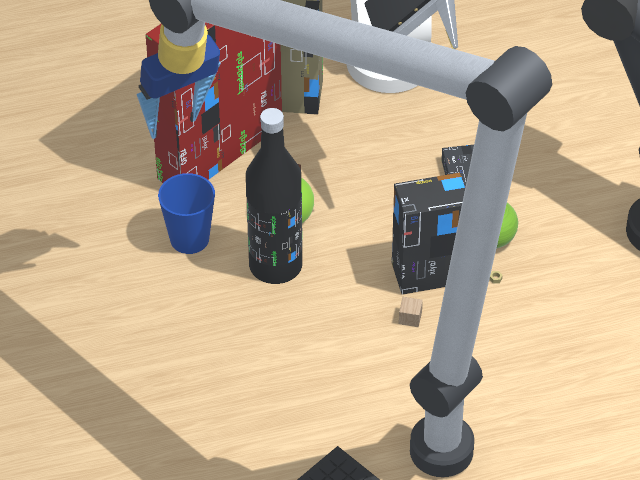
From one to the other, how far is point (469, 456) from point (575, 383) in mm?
205

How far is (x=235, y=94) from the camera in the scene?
10.812ft

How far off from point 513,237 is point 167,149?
508mm

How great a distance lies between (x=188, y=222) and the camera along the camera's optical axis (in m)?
3.211

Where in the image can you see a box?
[425, 230]

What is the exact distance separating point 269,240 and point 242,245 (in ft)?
0.408

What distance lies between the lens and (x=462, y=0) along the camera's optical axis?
3615 millimetres

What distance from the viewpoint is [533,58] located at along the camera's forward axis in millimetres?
2466

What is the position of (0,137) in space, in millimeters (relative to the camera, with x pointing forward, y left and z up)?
(3426, 474, 152)

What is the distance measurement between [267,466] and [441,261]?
0.389 m

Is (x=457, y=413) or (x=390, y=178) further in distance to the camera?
(x=390, y=178)

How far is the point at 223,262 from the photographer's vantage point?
326.8 centimetres

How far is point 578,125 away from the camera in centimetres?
344.0

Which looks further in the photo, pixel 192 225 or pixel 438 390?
pixel 192 225

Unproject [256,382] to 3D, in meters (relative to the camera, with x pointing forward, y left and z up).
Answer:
(3.129, 0.086, -0.193)

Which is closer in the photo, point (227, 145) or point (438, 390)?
point (438, 390)

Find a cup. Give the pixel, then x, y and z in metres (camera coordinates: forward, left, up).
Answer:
[187,211], at (3.293, 0.189, 0.041)

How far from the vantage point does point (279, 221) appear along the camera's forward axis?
3141 mm

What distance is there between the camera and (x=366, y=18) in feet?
11.134
